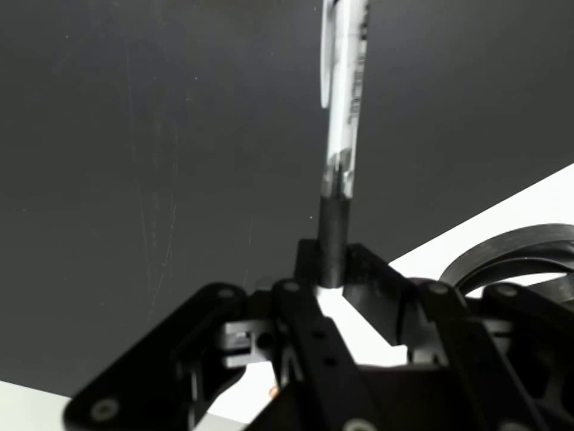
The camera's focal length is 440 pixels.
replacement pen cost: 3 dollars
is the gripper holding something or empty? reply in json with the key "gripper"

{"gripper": "holding something"}

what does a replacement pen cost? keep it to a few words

3 dollars

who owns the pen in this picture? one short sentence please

i can't tell who owns it from the photo.

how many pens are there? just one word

one

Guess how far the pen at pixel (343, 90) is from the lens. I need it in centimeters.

14.0 cm

